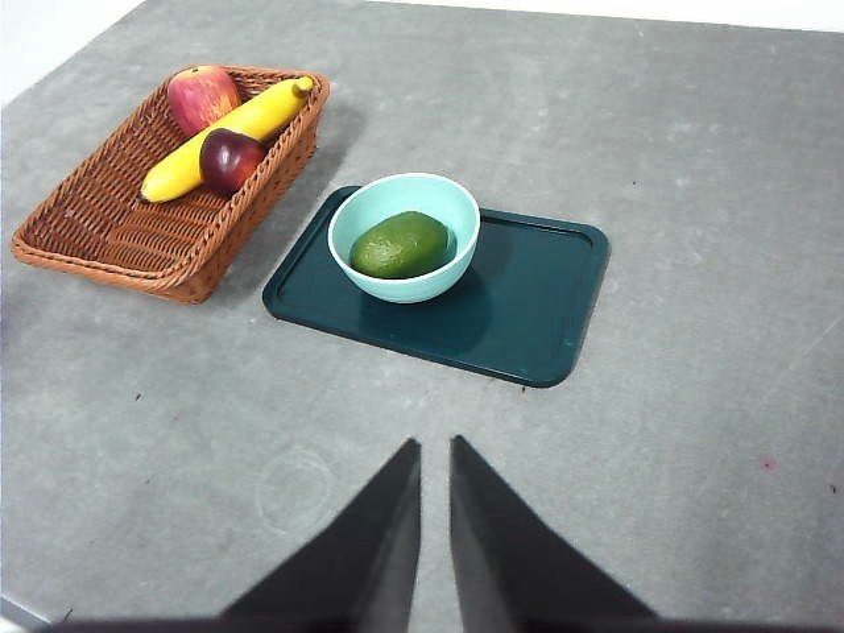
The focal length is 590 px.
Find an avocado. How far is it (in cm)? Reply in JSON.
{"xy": [405, 247], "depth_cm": 45.8}
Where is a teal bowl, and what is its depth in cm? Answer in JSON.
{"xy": [438, 197], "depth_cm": 49.4}
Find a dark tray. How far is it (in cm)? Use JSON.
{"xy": [511, 322], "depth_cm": 46.4}
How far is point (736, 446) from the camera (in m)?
0.383
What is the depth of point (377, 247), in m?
0.460
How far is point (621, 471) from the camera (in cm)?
38.4
